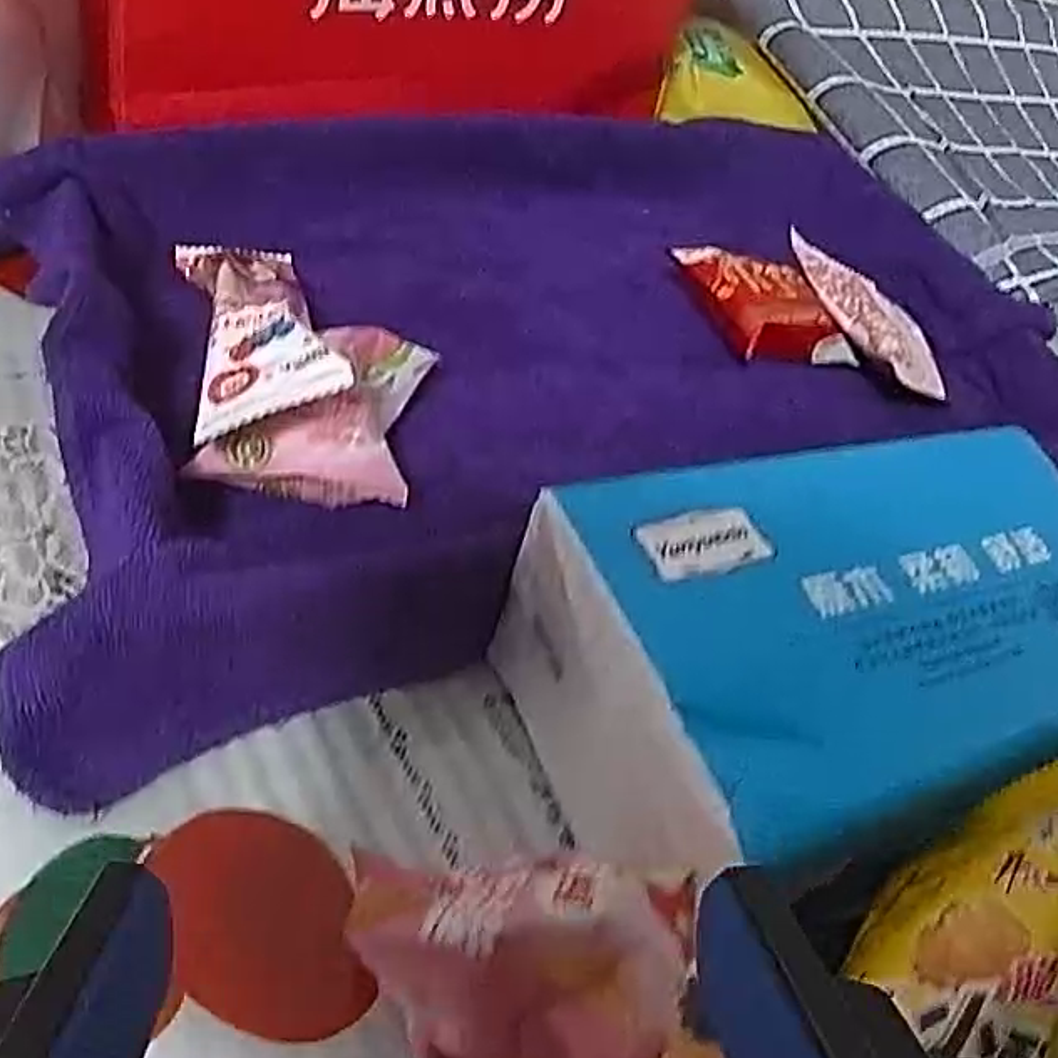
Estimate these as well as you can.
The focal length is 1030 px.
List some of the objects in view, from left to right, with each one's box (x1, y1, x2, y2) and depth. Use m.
- small pink snack packet: [174, 244, 357, 450]; 0.243 m
- small pink snack packet: [182, 326, 439, 507]; 0.245 m
- yellow snack bag: [656, 17, 817, 132]; 0.403 m
- small red snack packet: [670, 246, 857, 365]; 0.317 m
- small pink snack packet: [790, 229, 946, 403]; 0.316 m

